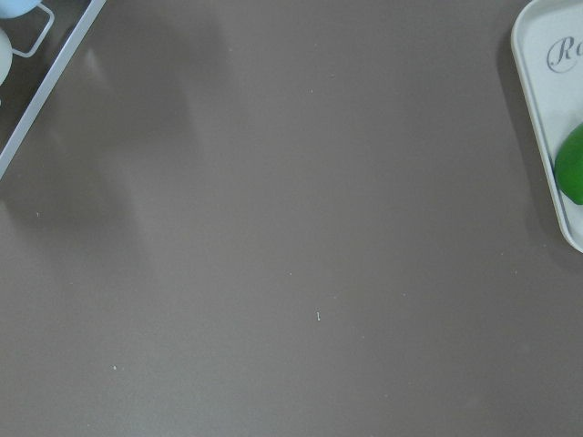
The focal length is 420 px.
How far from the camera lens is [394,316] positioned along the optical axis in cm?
36.5

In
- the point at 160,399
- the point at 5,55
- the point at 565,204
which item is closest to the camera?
the point at 5,55

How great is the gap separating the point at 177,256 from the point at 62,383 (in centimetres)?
15.6

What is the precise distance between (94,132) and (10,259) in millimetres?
137

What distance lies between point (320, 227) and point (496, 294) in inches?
6.32

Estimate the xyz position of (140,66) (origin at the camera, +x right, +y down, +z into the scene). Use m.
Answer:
(-0.131, -0.135, 0.368)

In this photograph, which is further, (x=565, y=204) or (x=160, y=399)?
(x=160, y=399)

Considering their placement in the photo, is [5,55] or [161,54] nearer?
[5,55]

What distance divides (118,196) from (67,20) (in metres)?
0.158

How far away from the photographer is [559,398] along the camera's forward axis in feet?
1.186

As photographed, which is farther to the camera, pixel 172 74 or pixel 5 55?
pixel 172 74

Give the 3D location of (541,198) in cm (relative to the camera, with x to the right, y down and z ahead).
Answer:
(21.1, -1.9, 35.8)

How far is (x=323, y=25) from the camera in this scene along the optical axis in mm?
361

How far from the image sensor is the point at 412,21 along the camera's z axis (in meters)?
0.358

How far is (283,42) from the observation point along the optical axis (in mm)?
363

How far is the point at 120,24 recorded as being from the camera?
36.8 centimetres

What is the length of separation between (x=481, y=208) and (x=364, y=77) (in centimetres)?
14.9

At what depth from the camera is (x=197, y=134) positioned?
0.368 m

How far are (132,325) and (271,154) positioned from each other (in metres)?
0.194

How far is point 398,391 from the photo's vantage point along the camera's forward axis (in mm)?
367

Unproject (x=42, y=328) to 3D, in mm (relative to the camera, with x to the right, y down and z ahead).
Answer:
(-224, 96, 379)

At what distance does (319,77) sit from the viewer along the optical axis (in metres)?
0.362

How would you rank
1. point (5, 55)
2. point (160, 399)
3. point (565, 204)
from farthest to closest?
point (160, 399) > point (565, 204) > point (5, 55)
